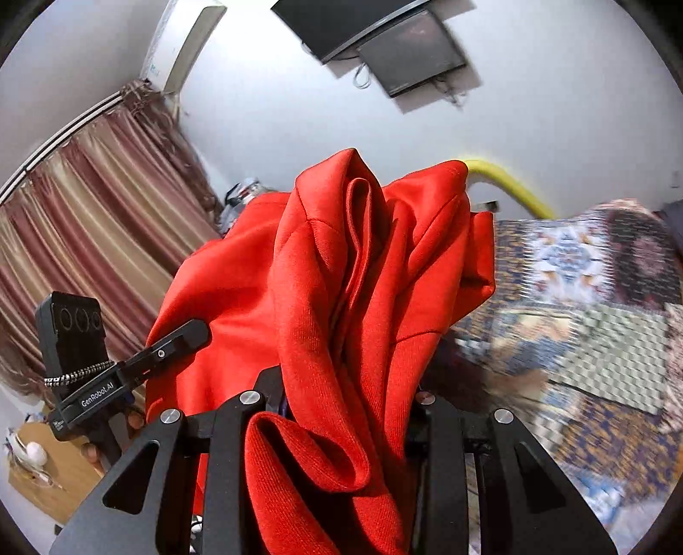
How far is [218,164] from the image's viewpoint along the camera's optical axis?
181.0cm

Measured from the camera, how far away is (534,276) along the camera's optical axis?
441 mm

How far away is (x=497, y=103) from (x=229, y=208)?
1.78 meters

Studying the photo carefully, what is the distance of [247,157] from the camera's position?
5.423 ft

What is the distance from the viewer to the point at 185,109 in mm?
1466

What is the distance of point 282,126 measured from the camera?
1.37m

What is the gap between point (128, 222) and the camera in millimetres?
1288

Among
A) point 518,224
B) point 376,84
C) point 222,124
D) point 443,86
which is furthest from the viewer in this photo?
point 222,124

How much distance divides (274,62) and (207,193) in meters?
1.10

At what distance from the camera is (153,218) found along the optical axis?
54.73 inches

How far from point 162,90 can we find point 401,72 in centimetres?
185.0

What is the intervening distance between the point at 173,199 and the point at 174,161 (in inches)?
13.77

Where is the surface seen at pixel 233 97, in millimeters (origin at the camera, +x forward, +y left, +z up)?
(1297, 668, 1146)

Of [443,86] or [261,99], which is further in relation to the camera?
[261,99]

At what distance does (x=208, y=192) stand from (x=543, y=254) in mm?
2030

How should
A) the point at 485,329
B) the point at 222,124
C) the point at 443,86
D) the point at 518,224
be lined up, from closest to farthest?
the point at 485,329, the point at 518,224, the point at 443,86, the point at 222,124

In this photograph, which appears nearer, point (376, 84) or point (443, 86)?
point (443, 86)

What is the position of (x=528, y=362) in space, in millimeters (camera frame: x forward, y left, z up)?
(338, -306, -136)

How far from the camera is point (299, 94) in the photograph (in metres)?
1.17

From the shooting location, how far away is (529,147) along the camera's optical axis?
0.87 m

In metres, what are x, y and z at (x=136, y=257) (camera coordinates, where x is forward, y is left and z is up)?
(1.313, 1.298, 0.139)

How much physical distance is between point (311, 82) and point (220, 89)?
2.253 ft

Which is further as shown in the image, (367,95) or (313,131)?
(313,131)
